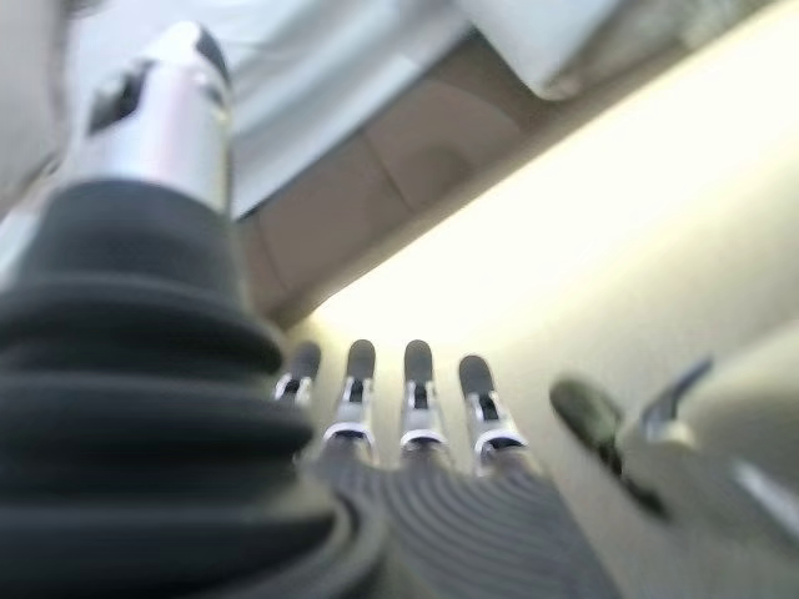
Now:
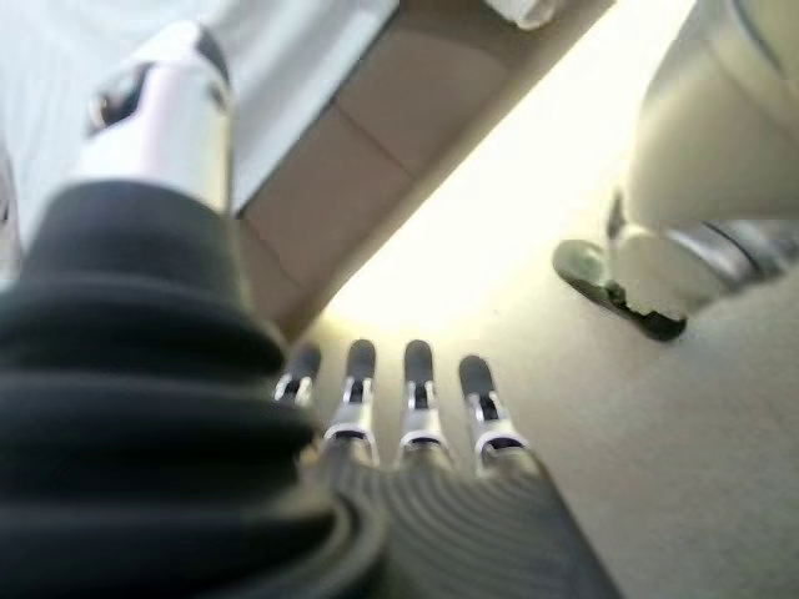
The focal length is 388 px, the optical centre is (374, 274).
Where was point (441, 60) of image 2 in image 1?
[462, 108]
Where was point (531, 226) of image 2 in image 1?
[526, 285]
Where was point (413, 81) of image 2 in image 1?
[433, 122]
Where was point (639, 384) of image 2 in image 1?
[594, 475]
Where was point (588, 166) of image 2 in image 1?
[598, 240]
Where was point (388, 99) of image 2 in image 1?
[407, 132]
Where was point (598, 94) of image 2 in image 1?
[624, 172]
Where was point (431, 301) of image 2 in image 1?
[413, 332]
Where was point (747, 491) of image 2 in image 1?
out of view
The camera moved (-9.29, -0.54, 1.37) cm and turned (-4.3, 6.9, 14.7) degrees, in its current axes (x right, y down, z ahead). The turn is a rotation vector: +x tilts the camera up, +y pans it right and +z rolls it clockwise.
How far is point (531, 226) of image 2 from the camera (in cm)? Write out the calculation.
In image 1: (526, 285)
Lens distortion: small
Without the rotation = (526, 285) rotated by (4.3, -6.9, -14.7) degrees = (470, 224)
Parallax in x = 470 - 531 = -61 px
Pixels from centre = 470 - 374 = 96 px
Depth = (focal length · move right - pixels from centre · move ahead) / parallax = (388 · (-9.29) - 96 · 1.37) / (-61) = (-3604.52 - 131.52) / (-61) = -3736.04 / (-61) = 61.2 cm
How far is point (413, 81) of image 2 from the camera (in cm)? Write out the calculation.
In image 1: (433, 122)
Lens distortion: small
Without the rotation = (433, 122) rotated by (4.3, -6.9, -14.7) degrees = (342, 84)
Parallax in x = 342 - 413 = -71 px
Pixels from centre = 342 - 374 = -32 px
Depth = (focal length · move right - pixels from centre · move ahead) / parallax = (388 · (-9.29) - (-32) · 1.37) / (-71) = (-3604.52 - (-43.84)) / (-71) = -3560.68 / (-71) = 50.2 cm
